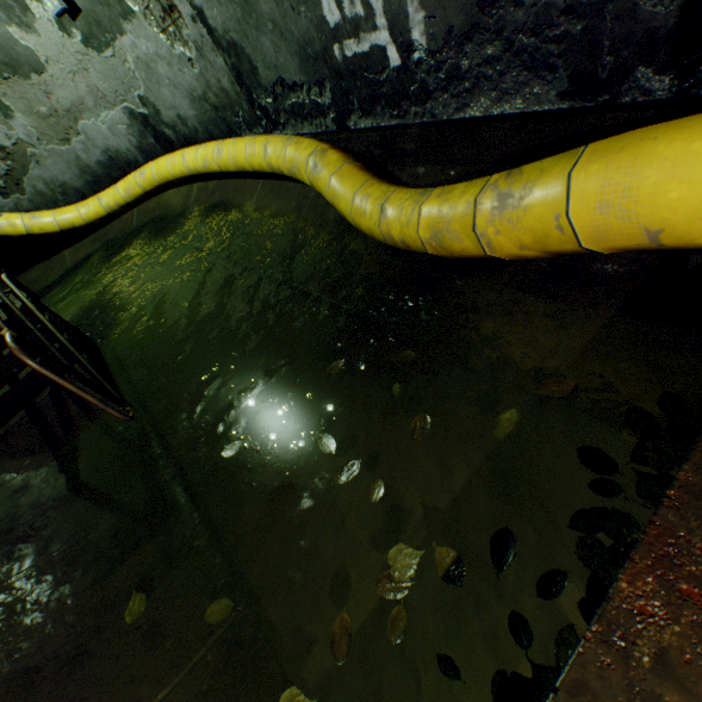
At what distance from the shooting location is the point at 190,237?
5.51m

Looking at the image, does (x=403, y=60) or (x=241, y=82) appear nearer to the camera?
(x=403, y=60)

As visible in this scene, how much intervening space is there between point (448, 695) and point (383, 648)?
0.29 m

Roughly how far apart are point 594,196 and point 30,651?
333 centimetres

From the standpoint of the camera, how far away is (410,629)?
1598mm

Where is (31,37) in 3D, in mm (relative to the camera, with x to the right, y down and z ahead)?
(-4485, -4402, 5328)

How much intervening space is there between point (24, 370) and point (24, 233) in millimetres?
4545

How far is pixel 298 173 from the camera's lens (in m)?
3.75

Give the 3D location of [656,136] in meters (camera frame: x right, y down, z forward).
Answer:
(0.98, -0.69, 1.22)

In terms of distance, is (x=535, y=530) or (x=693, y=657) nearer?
(x=693, y=657)

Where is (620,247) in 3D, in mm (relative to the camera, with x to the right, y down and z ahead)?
(1011, -389, 1426)

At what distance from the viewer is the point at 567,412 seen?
1.81m

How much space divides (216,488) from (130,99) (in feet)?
20.4

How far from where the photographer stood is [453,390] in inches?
87.2

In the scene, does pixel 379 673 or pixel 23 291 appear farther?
pixel 23 291

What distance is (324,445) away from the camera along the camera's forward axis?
6.71 ft

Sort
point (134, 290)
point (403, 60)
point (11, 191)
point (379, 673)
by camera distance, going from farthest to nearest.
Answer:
point (11, 191), point (134, 290), point (403, 60), point (379, 673)

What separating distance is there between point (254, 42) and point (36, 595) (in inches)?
184

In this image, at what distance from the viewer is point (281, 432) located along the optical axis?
8.49 ft

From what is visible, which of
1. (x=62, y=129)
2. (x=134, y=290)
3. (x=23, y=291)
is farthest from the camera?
(x=62, y=129)

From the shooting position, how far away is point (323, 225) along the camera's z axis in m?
3.77

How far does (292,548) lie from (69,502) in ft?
6.15

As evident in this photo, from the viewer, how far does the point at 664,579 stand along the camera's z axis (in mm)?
829
